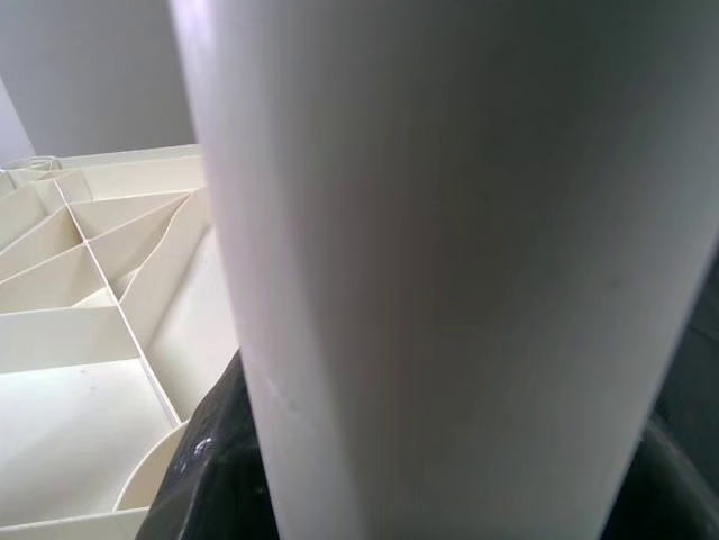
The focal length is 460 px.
The distance from the camera to the surface at (536, 201) is 1.7 inches.
The surface at (35, 453) and the surface at (407, 215) are 9.1 inches apart.
The estimated depth of the surface at (473, 369) from the camera is 2.0 inches.
In this image, the depth of the surface at (407, 215) is roughly 1.8 inches.
Straight-line distance, the surface at (473, 369) to the surface at (710, 381): 2.6 inches.
For the surface at (45, 497) versus the surface at (462, 17), closer to the camera is the surface at (462, 17).
The real-world distance between the surface at (536, 201) and the surface at (45, 497) is approximately 8.7 inches.
Looking through the camera, the surface at (710, 381) is about 3.4 inches away.
